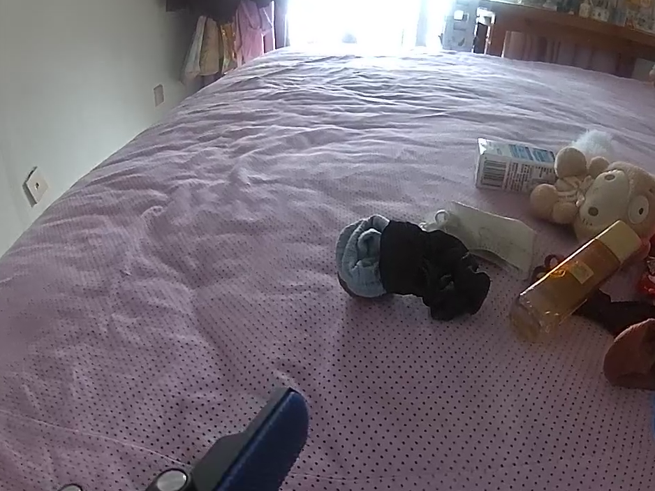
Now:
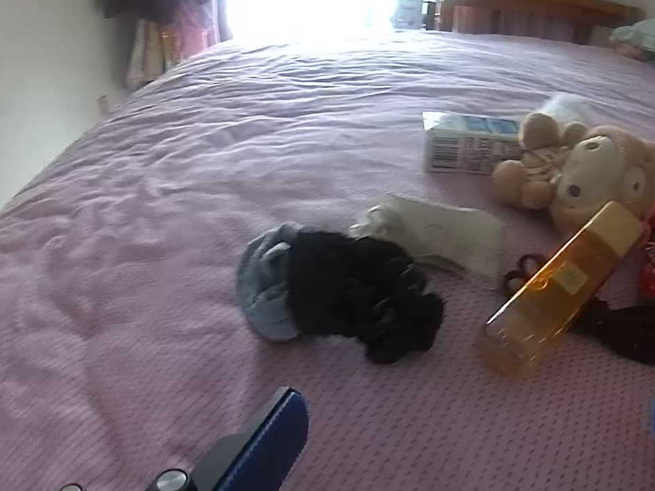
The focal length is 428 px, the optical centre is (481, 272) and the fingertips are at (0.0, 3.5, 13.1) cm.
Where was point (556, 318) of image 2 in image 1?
[568, 300]
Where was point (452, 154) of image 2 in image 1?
[499, 175]
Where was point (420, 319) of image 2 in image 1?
[471, 292]
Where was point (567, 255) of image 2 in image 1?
[580, 256]
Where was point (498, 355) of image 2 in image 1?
[525, 322]
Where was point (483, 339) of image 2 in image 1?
[515, 309]
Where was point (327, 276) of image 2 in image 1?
[408, 255]
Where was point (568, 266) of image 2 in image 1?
[580, 264]
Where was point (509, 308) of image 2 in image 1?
[534, 288]
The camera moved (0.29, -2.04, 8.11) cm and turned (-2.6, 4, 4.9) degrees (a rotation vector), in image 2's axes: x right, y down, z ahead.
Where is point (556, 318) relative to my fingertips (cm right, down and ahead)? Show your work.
In image 1: (568, 300)
Lens distortion: small
Corrected for the turn = (568, 300) rotated by (2.6, -4, -4.9) degrees = (538, 274)
Parallax in y = 274 - 318 = -44 px
Pixels from centre = 274 - 272 = 2 px
Depth = (focal length * move down - pixels from centre * move ahead) / parallax = (428 * (-2.04) - 2 * 8.11) / (-44) = (-873.12 - 16.22) / (-44) = -889.34 / (-44) = 20.2 cm
Right of the camera = (x - centre x) * depth / focal length = (556 - 481) * 20.2 / 428 = 3.5 cm
Down from the camera = (y - centre y) * depth / focal length = (318 - 272) * 20.2 / 428 = 2.2 cm
Offset = (right, down, depth) - fingertips = (3.5, 2.2, 20.2) - (0.0, 3.5, 13.1) = (3.5, -1.3, 7.1) cm
Between the fingers? no
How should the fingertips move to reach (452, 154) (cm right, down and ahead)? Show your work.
In image 1: (499, 175)
Lens distortion: small
Corrected for the turn = (499, 175) rotated by (2.6, -4, -4.9) degrees = (460, 154)
Parallax in x = 460 - 452 = 8 px, too small to triangulate
Depth ≈ 33.9 cm
Right of the camera ≈ -2.4 cm
Down from the camera ≈ -9.6 cm
Offset = (right, down, depth) - fingertips = (-2.4, -9.6, 33.9) - (0.0, 3.5, 13.1) = (-2.4, -13.1, 20.8) cm
Between the fingers? no
